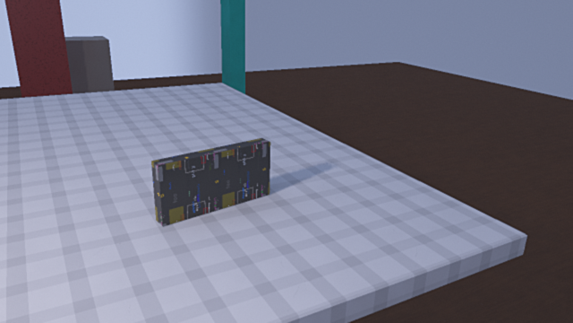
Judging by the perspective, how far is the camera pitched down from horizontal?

21°.

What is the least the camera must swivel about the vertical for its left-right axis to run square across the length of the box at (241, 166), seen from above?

51°.

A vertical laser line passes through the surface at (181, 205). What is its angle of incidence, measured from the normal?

90°.

